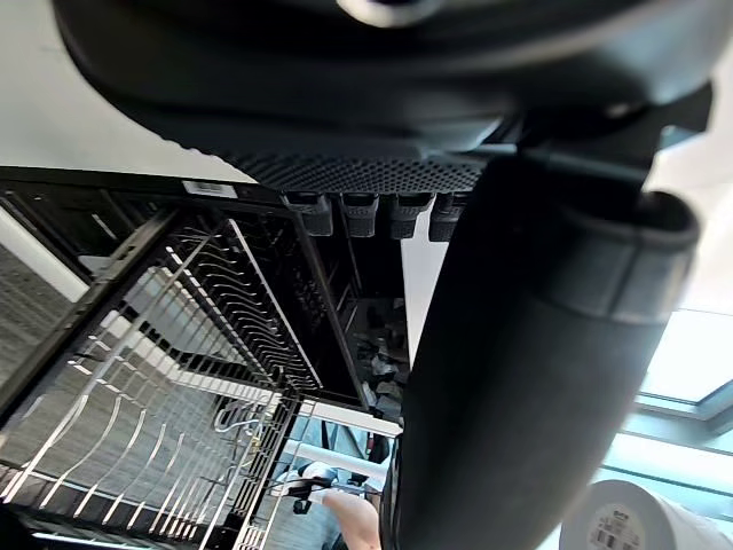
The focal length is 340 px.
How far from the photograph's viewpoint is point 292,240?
397mm

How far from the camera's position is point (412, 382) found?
6.9cm

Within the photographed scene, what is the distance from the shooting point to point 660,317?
0.148 feet

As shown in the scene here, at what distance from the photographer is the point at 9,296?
25.09 inches

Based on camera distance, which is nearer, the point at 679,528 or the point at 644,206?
the point at 644,206

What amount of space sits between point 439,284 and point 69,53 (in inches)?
2.58

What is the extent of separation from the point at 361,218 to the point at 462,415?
0.324 feet

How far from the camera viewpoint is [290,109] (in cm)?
4.5

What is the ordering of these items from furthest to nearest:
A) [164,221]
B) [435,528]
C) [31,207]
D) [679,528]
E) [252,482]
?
[252,482] → [31,207] → [164,221] → [679,528] → [435,528]

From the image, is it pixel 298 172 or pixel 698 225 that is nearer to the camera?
pixel 698 225

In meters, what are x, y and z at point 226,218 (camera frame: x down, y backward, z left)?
(-0.086, -0.399, 0.186)

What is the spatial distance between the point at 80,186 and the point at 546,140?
538mm

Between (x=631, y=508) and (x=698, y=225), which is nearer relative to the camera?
(x=698, y=225)

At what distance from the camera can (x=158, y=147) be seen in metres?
0.330

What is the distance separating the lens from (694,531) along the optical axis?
0.179 metres

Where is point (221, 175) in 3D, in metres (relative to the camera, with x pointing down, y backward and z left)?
(-0.117, -0.343, 0.164)

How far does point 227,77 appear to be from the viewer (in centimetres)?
4.2

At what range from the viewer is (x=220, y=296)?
53.0 centimetres

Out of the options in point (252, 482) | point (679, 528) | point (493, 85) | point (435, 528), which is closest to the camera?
point (493, 85)

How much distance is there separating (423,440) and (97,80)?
0.246ft

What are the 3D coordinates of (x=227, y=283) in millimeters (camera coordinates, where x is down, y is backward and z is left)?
(-13, -500, 231)

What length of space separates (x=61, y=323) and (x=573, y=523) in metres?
0.446

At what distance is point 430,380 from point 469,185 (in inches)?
1.62
